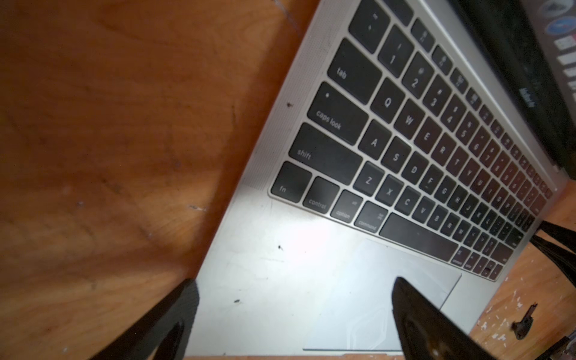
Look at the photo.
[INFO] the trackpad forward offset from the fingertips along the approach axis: 1.0 inches
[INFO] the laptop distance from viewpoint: 4.9 inches
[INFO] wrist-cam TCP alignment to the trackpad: 1.9 inches right / 3.0 inches down
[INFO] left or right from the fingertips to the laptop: Right
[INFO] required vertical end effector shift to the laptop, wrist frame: 1.3 inches up
